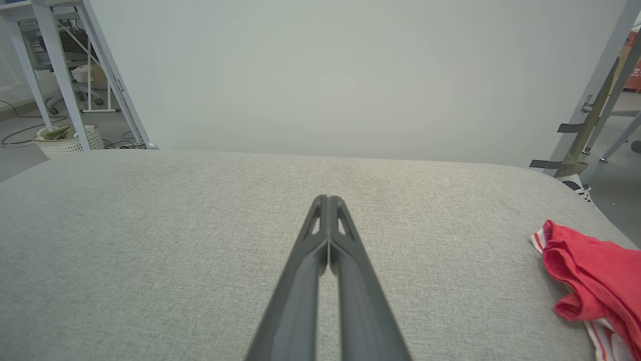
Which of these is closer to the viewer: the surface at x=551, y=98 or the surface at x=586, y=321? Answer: surface at x=586, y=321
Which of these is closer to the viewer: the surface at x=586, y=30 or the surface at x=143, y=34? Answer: surface at x=586, y=30
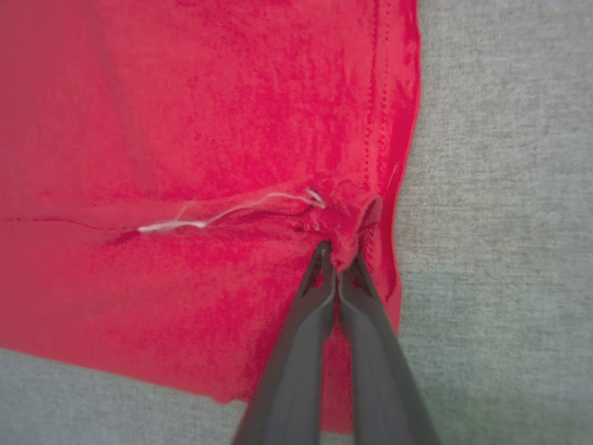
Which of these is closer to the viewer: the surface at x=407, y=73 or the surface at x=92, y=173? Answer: surface at x=407, y=73
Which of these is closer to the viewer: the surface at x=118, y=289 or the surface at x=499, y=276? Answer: surface at x=499, y=276
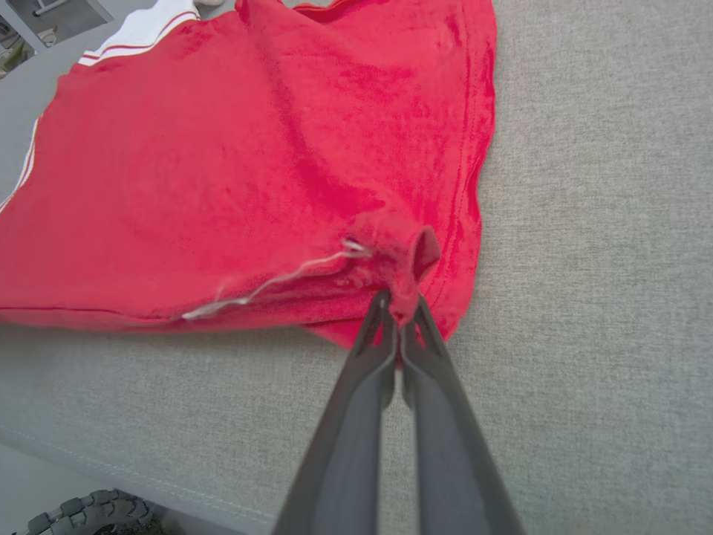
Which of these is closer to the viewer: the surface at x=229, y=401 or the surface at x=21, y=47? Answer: surface at x=229, y=401
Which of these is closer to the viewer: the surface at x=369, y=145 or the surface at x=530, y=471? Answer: surface at x=530, y=471
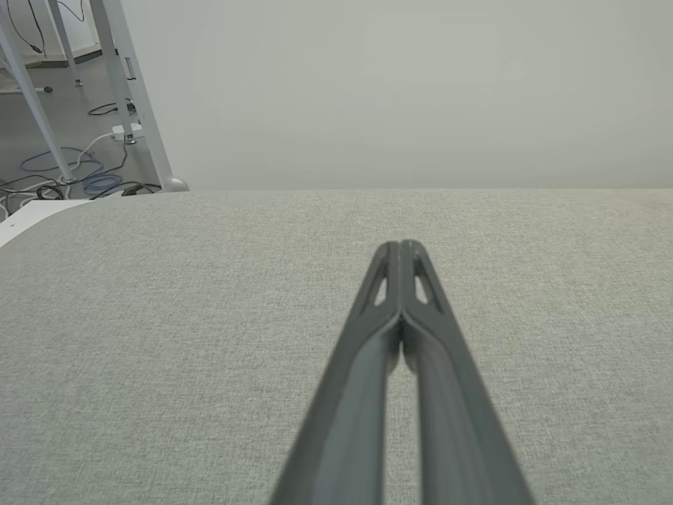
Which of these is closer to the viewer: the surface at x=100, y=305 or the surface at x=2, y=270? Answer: surface at x=100, y=305
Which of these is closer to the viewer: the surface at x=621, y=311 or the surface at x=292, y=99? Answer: surface at x=621, y=311
